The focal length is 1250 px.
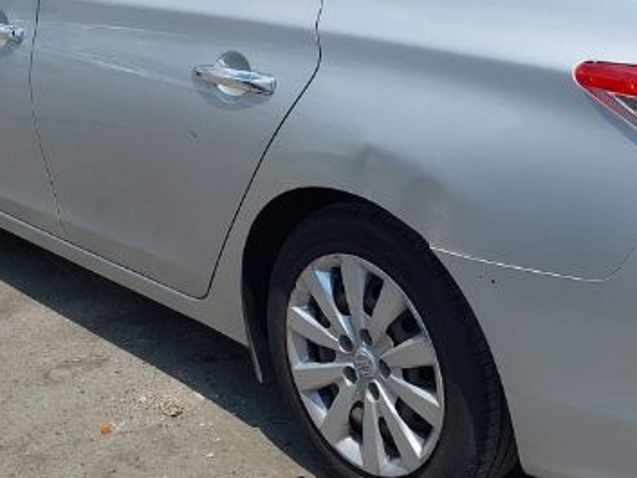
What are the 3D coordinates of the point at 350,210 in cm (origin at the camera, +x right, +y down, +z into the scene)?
(7, -6, 268)

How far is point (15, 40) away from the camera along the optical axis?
3548 millimetres

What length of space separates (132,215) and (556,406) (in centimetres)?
138

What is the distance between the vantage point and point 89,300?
13.7 feet

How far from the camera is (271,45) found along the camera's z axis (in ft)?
9.09

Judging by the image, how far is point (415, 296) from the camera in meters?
2.56

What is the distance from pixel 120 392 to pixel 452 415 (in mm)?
1288

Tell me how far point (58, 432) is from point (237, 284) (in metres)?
0.69

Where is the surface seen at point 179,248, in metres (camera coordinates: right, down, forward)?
(-0.35, 0.02, 3.21)

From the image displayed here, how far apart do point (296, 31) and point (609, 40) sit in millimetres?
795

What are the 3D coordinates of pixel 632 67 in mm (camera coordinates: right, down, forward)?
(548, -298, 2123)

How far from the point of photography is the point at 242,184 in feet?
9.48

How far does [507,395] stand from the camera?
8.10 ft

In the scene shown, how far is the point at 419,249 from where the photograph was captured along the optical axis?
2.54 m

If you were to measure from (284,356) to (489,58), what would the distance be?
1.02m

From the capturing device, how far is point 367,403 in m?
2.82

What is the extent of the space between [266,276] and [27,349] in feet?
3.56

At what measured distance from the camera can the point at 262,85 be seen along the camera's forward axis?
9.09 feet

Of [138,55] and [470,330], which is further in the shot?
[138,55]
